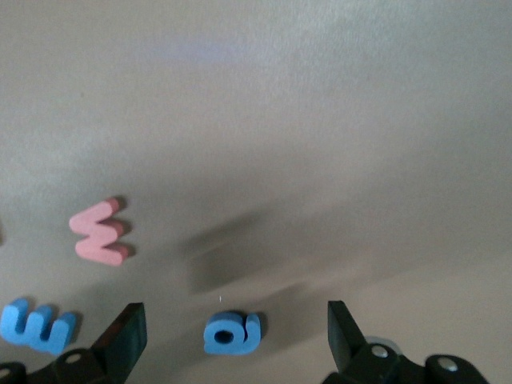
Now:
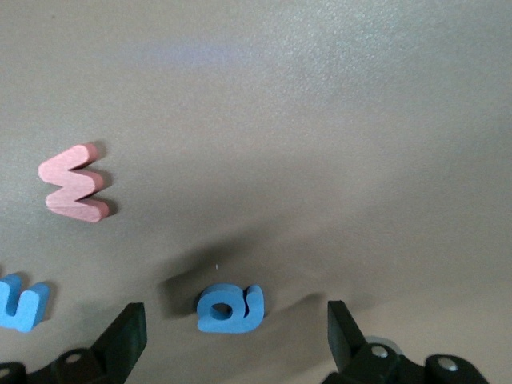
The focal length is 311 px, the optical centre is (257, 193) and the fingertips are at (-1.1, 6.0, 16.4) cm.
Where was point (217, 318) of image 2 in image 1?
[220, 342]
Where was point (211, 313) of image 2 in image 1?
[215, 338]
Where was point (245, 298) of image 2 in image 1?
[244, 325]
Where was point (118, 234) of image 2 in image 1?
[136, 273]
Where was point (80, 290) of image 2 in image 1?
[101, 317]
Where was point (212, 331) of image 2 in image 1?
[217, 353]
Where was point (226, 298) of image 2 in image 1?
[228, 326]
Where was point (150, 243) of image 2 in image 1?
[164, 280]
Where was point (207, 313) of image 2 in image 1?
[212, 338]
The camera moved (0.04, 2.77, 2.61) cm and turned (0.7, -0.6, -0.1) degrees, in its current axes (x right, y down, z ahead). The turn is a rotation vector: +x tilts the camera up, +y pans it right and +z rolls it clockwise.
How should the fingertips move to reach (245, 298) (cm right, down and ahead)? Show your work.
Same point in image 1: (244, 325)
Lens distortion: small
Corrected for the turn = (244, 325) rotated by (-0.7, 0.6, 0.1) degrees = (247, 329)
Parallax in y = 329 − 298 = 31 px
Pixels from centre = 329 − 193 = 136 px
Depth = (focal length × move down − pixels from centre × move ahead) ÷ parallax = (311 × 2.77 − 136 × 2.61) ÷ 31 = (861.47 − 354.96) ÷ 31 = 506.51 ÷ 31 = 16.3 cm
Right of the camera = (x − centre x) × depth ÷ focal length = (245 − 257) × 16.3 ÷ 311 = -0.6 cm
Down from the camera = (y − centre y) × depth ÷ focal length = (298 − 193) × 16.3 ÷ 311 = 5.5 cm
From the fingertips = (right, down, depth) − fingertips = (-0.6, 5.5, 16.3) − (-1.1, 6.0, 16.4) = (0.5, -0.5, -0.1) cm
Between the fingers? yes
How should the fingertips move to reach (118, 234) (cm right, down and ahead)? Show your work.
Same point in image 1: (136, 273)
Lens distortion: small
Corrected for the turn = (136, 273) rotated by (-0.7, 0.6, 0.1) degrees = (139, 277)
Parallax in y = 277 − 234 = 43 px
Pixels from centre = 277 − 193 = 84 px
Depth = (focal length × move down − pixels from centre × move ahead) ÷ parallax = (311 × 2.77 − 84 × 2.61) ÷ 43 = (861.47 − 219.24) ÷ 43 = 642.23 ÷ 43 = 14.9 cm
Right of the camera = (x − centre x) × depth ÷ focal length = (118 − 257) × 14.9 ÷ 311 = -6.7 cm
Down from the camera = (y − centre y) × depth ÷ focal length = (234 − 193) × 14.9 ÷ 311 = 2.0 cm
From the fingertips = (right, down, depth) − fingertips = (-6.7, 2.0, 14.9) − (-1.1, 6.0, 16.4) = (-5.6, -4.0, -1.5) cm
Between the fingers? no
